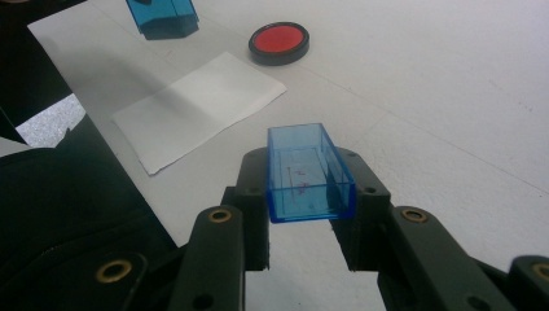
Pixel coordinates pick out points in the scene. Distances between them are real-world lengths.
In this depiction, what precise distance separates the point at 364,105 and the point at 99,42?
1.249 ft

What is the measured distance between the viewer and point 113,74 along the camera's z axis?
1.128ft

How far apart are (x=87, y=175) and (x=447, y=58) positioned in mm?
361

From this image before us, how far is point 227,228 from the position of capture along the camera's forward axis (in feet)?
0.220

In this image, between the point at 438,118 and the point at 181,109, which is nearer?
the point at 438,118

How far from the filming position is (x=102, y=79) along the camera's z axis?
1.117 feet

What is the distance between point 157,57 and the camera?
35.2cm

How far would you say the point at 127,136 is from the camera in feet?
0.901

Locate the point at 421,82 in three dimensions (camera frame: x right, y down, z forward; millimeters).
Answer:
(138, -68, 259)

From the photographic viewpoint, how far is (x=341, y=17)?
346 millimetres

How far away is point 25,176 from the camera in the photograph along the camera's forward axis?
0.259m

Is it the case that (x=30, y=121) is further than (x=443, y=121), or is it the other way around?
(x=30, y=121)

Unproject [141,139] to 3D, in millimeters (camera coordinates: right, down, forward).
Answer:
(-126, -16, 269)

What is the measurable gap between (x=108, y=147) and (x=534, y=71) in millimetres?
403

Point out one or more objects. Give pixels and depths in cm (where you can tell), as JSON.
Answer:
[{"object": "stamp", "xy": [161, 16], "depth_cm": 21.6}, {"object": "clear blue cap", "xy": [308, 171]}, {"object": "sheet", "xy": [200, 103], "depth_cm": 28.8}]

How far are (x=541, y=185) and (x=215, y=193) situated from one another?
22.7cm

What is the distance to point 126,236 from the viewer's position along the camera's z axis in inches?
8.48

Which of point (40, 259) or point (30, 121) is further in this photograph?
point (30, 121)
